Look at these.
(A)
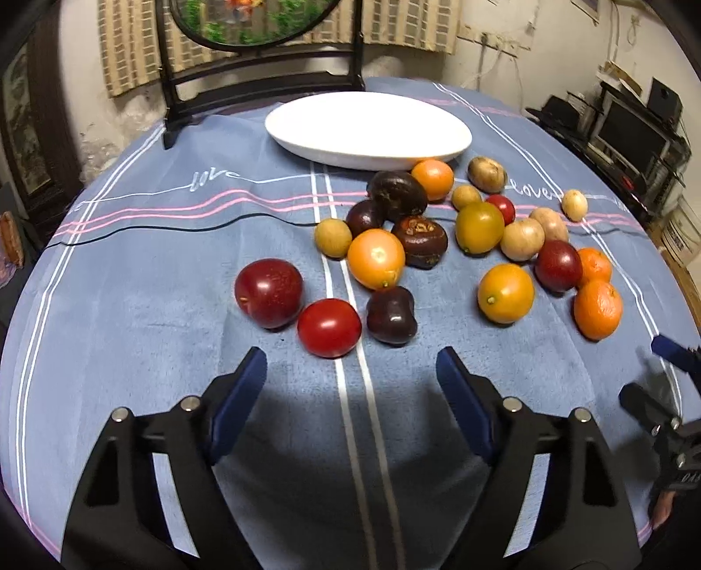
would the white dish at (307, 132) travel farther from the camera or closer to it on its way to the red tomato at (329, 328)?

closer

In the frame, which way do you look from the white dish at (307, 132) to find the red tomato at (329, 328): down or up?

down

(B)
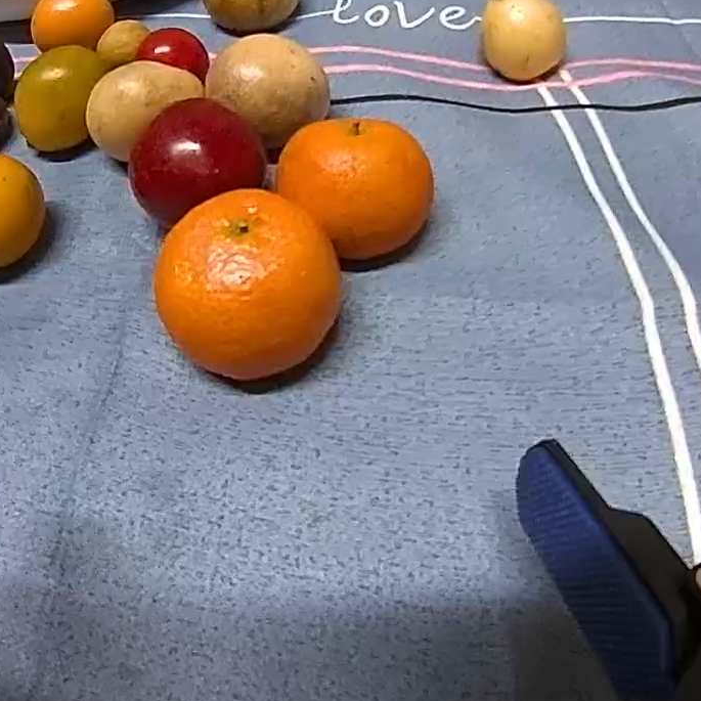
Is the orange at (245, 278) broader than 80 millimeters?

no

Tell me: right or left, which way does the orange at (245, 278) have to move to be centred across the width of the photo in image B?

right

